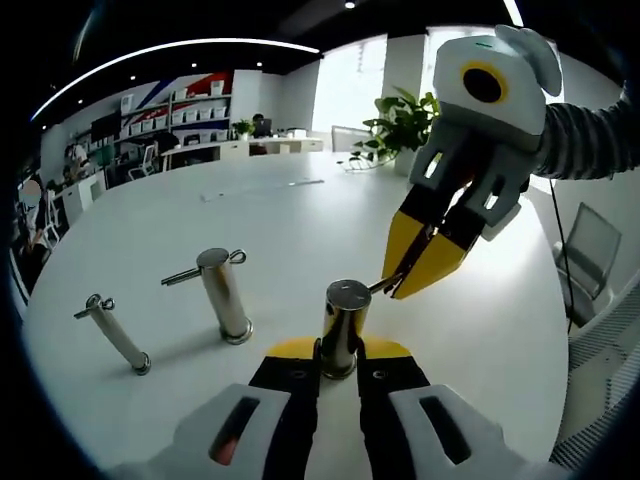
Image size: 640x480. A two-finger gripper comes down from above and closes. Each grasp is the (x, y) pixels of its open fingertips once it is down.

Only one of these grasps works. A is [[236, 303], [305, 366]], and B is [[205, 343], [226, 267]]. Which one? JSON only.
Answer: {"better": "B", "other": "finger_hits_object"}

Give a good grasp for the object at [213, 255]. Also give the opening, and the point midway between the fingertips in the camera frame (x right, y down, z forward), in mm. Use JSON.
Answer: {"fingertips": [[164, 308], [269, 295]], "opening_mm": 71, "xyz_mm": [-72, 35, 109]}

